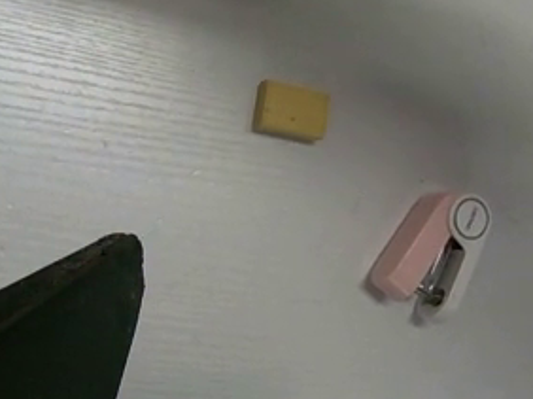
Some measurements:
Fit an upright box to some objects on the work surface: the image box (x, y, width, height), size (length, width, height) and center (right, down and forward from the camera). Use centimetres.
pink stapler: [369, 193, 122, 119], [6.1, 4.4, 2.6], [8.0, 2.4, 36.9] cm

